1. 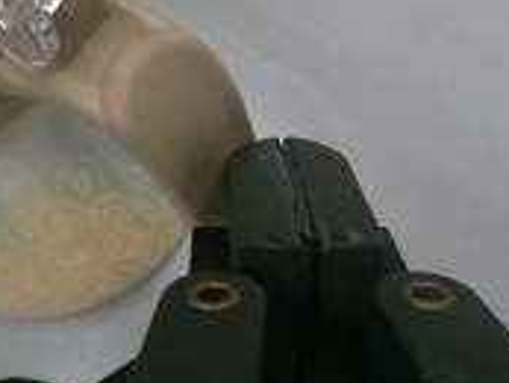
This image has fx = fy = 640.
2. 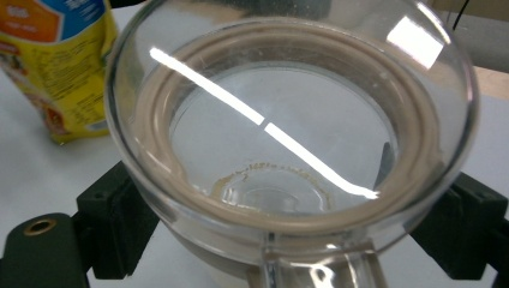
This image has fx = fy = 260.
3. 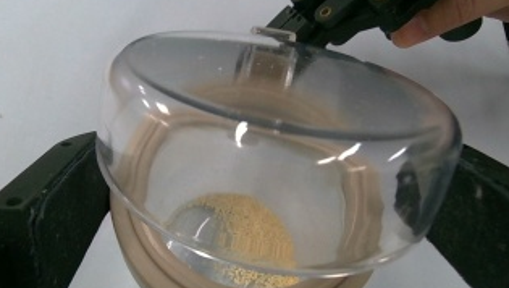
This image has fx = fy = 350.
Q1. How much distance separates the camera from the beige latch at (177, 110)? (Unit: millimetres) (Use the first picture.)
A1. The depth is 78 mm.

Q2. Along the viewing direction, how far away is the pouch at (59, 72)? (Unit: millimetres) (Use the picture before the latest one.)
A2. About 184 mm.

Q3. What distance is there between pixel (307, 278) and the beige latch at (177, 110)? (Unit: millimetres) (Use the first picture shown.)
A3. Best guess: 25 mm.

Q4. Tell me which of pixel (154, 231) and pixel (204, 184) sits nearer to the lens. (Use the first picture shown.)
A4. That's pixel (204, 184).

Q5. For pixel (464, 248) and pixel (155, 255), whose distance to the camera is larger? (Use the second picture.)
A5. It's pixel (155, 255).

